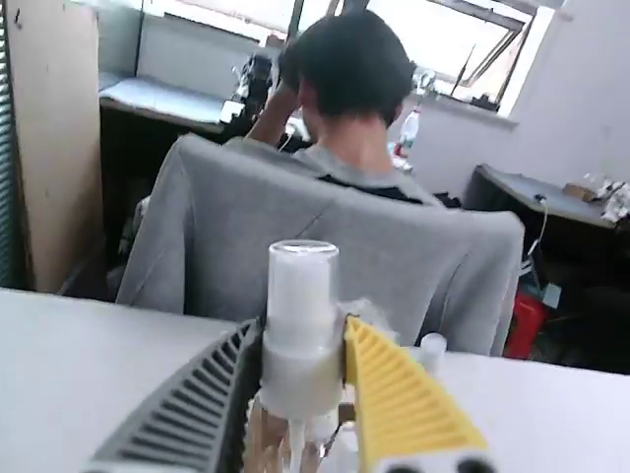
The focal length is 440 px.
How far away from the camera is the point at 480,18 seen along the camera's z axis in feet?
7.742

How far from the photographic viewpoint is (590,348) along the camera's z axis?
1815 millimetres

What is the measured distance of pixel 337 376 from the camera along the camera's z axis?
0.120 meters

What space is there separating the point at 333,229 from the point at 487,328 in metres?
0.288

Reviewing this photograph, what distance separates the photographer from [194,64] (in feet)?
7.407

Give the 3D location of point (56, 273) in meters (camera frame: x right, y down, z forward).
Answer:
(-0.741, 0.103, 1.276)

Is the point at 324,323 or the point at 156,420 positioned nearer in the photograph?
the point at 156,420

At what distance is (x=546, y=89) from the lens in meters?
2.389

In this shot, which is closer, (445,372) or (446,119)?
(445,372)

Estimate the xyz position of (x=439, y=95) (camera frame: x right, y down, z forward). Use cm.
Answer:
(66.6, -76.5, 240.2)

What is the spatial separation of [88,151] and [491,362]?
4.333 feet

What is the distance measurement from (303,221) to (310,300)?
419mm

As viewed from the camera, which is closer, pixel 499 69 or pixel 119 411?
pixel 119 411

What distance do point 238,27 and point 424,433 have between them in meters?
2.434

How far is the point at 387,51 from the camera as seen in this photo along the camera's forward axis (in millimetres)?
616

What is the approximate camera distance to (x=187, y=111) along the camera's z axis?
5.765 feet

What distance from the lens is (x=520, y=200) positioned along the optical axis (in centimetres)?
206.3

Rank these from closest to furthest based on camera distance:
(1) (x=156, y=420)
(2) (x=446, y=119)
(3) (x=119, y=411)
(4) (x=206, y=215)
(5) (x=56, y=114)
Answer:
(1) (x=156, y=420) → (3) (x=119, y=411) → (4) (x=206, y=215) → (5) (x=56, y=114) → (2) (x=446, y=119)

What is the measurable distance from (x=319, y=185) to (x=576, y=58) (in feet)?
7.964

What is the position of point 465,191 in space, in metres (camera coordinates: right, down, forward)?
(0.866, -0.265, 2.582)

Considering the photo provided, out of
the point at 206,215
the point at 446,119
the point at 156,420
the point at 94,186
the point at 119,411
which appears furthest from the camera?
the point at 446,119

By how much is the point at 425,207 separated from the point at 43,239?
3.435ft

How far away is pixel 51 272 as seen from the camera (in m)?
1.242
